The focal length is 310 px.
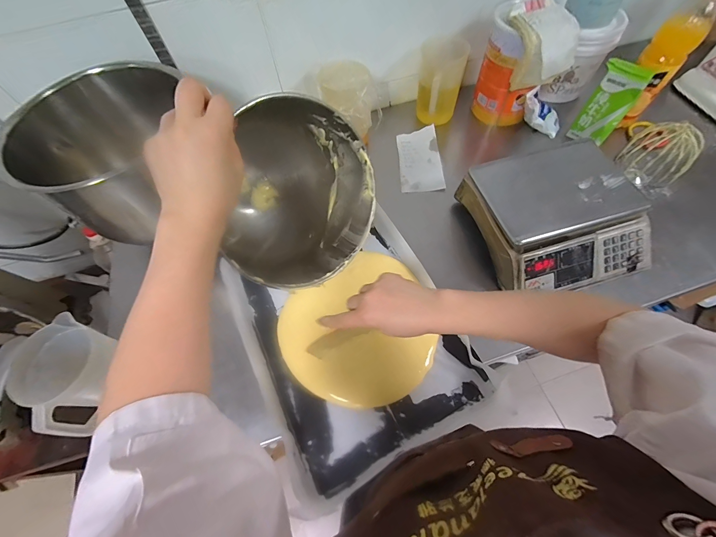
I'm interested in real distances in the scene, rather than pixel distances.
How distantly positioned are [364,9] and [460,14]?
320 millimetres

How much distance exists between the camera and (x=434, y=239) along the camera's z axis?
86.2 cm

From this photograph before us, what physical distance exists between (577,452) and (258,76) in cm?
99.1

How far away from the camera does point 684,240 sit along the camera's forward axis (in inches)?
30.21

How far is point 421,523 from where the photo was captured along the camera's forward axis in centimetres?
22.4

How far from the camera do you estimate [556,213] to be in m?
0.67

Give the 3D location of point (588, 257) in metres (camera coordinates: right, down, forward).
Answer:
(0.494, -0.024, 0.670)

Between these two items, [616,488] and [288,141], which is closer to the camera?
[616,488]

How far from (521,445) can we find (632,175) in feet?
2.91

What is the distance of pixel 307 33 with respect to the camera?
3.648ft

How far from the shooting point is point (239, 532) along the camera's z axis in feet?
0.61

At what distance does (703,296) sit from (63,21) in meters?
2.18

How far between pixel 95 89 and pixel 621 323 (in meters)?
0.98

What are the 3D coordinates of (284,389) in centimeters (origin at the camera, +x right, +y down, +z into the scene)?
(-14.8, 24.6, 63.3)

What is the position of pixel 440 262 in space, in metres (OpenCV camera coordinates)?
(0.224, -0.017, 0.849)

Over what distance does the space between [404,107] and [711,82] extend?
93.7cm

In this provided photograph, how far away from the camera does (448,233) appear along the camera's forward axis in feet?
2.85

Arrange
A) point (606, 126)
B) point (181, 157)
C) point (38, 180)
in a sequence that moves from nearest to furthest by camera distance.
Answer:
point (181, 157) → point (38, 180) → point (606, 126)

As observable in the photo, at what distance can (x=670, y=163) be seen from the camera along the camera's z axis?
2.378ft

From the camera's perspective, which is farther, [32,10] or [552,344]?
[32,10]

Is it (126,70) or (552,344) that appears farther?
(126,70)

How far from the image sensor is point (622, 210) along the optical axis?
67.6 centimetres

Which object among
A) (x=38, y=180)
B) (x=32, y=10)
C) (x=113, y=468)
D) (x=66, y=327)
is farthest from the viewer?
(x=32, y=10)
